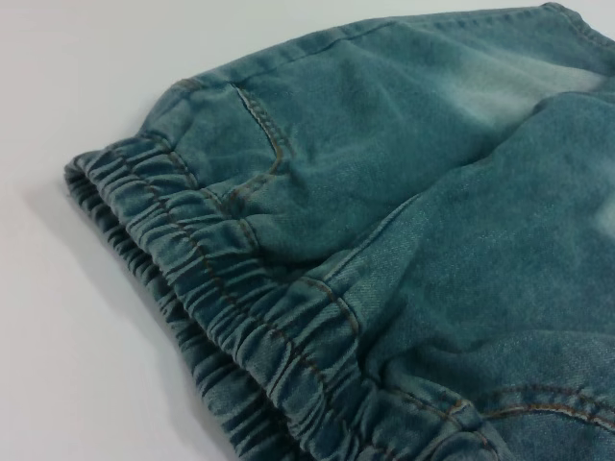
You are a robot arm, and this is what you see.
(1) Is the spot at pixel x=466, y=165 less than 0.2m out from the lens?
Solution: No
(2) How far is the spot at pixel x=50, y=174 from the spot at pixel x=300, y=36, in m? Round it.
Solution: Looks like 0.21m.
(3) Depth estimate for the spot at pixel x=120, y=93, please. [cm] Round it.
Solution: About 33cm from the camera.
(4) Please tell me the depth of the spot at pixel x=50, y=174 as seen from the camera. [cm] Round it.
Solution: About 29cm from the camera.
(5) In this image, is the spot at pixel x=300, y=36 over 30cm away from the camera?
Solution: Yes
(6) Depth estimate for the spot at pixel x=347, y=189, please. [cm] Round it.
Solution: 33cm, roughly.
